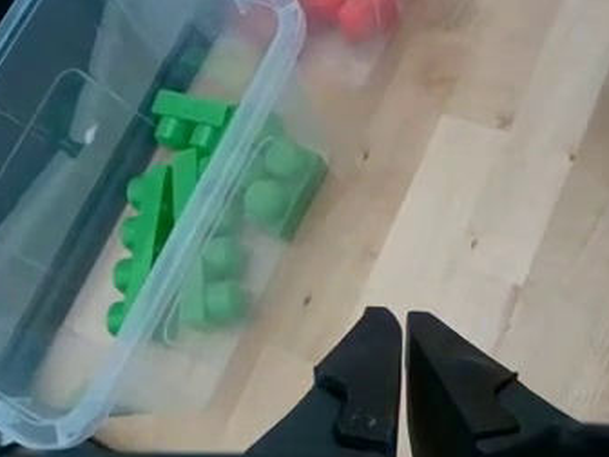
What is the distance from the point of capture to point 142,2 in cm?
39.4

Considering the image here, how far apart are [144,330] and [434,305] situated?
0.19m

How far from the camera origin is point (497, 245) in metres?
0.37

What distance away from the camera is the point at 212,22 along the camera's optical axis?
37.8 centimetres

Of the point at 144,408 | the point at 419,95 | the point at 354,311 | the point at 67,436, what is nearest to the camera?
the point at 67,436

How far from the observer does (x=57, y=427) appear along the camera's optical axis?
0.870 ft

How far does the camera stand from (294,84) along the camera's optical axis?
322 mm

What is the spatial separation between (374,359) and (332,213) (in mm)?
343

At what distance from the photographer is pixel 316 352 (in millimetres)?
391

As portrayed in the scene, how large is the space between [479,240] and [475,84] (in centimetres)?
11.7

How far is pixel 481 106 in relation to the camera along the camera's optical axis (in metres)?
0.41

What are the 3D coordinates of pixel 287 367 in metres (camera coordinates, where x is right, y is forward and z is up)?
(-0.011, 0.395, -0.094)

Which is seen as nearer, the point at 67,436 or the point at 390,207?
the point at 67,436

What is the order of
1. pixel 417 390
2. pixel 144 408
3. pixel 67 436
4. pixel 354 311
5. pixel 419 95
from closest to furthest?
pixel 417 390 < pixel 67 436 < pixel 144 408 < pixel 354 311 < pixel 419 95

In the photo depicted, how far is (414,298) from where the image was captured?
0.38 meters

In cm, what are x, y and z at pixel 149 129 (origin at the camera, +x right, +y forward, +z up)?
(-12.2, 47.4, 7.8)

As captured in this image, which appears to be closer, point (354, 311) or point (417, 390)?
point (417, 390)

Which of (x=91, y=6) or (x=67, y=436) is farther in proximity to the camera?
(x=91, y=6)

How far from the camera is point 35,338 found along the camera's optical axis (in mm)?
454

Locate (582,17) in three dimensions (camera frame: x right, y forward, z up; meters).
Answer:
(0.196, 0.406, 0.149)

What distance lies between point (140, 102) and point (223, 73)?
0.07m

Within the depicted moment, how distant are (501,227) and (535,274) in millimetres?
38

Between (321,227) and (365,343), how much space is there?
0.33 meters
